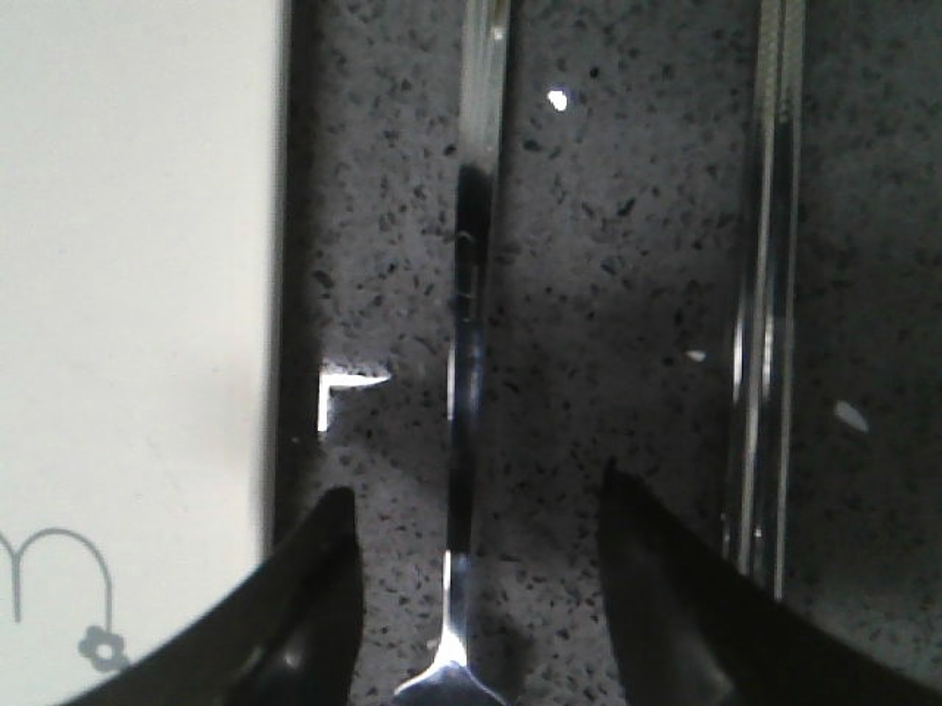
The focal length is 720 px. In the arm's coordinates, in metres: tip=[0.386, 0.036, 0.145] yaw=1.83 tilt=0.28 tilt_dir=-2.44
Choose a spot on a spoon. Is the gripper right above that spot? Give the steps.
Spoon: pixel (449, 683)
Going straight down, the gripper lands at: (502, 475)
Offset right in the picture ~ -0.012 m
Offset up in the picture ~ -0.045 m
Picture right, in the arm's axes = (cos(yaw), sin(yaw)) = (cos(1.83), sin(1.83)) = (-0.256, 0.967)
Picture up, in the arm's axes = (-sin(yaw), cos(yaw)) = (-0.967, -0.256)
Move = offset right * picture right + offset up * picture up = -0.012 * (-0.256, 0.967) + (-0.045) * (-0.967, -0.256) = (0.047, 0.000) m
Target = tip + move = (0.386, 0.036) + (0.047, 0.000) = (0.433, 0.036) m
Length of the move = sqrt(0.047**2 + 0.000**2) = 0.047 m
Lined up (within 0.02 m)? 0.047 >= 0.02, so no
